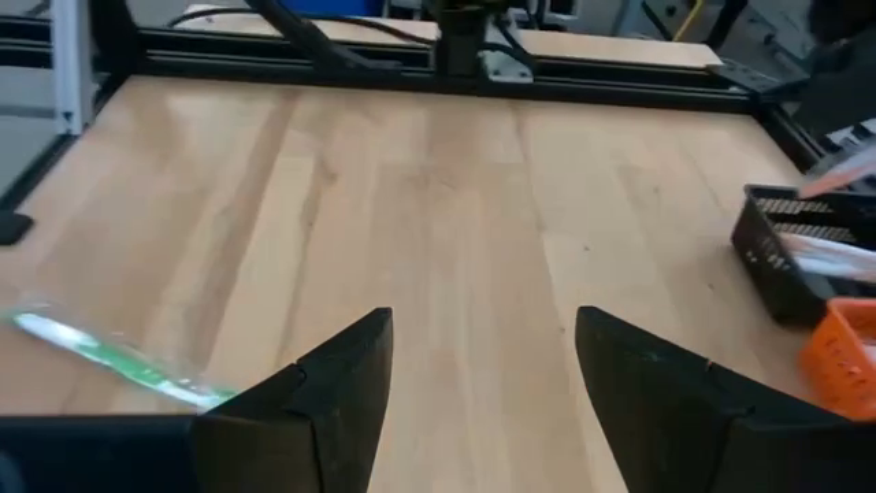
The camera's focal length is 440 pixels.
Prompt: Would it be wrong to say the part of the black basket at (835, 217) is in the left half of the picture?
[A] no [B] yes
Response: B

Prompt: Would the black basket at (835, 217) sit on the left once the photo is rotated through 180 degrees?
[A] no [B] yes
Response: B

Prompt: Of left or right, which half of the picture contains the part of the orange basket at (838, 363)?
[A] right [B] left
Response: A

